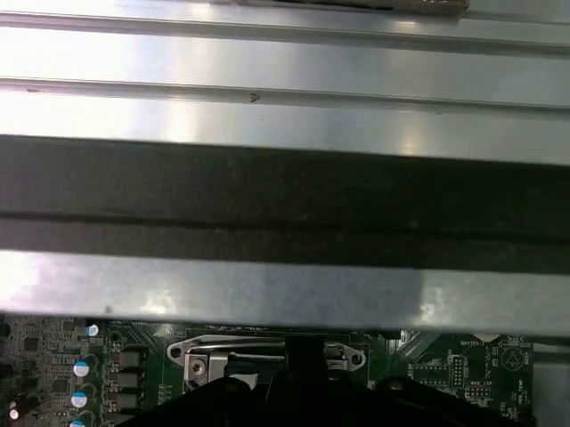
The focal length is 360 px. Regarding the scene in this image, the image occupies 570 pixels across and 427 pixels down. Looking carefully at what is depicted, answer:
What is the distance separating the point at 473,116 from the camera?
8.69 inches

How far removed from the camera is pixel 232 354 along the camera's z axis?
0.588ft

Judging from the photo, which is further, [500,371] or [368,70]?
[368,70]

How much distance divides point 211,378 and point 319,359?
2.80 inches

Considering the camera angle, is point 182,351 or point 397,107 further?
point 397,107

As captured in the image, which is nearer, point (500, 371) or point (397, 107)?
point (500, 371)

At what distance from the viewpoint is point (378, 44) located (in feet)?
0.716

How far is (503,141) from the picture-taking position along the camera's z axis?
220 mm

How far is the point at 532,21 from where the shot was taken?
0.221 meters

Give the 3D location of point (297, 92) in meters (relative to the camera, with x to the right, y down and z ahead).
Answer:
(0.009, -0.077, 0.218)

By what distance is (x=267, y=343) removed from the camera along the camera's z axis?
7.12 inches

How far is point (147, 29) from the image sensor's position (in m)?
0.215

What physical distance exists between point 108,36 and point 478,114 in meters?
0.235

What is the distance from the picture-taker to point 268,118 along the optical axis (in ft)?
0.714

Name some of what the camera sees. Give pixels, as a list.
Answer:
- case wall (285, 188)

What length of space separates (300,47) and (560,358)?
0.240 meters

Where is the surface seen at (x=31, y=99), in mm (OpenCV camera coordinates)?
(-152, -72, 212)

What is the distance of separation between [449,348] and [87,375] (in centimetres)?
18.9
